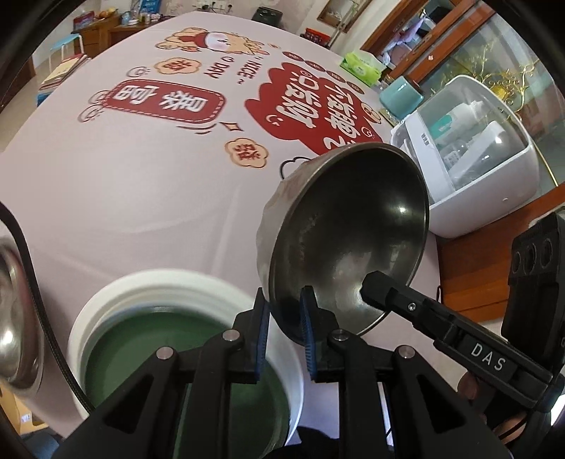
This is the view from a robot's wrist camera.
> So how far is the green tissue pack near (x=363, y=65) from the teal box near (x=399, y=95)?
Approx. 16.3 cm.
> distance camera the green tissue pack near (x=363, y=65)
Approx. 50.2 cm.
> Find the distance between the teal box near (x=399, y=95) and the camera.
Approx. 47.5 cm.
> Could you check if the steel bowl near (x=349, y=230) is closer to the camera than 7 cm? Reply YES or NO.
NO.
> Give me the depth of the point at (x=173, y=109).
Approx. 24.0 cm.
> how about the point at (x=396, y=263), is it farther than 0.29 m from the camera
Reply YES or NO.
NO.
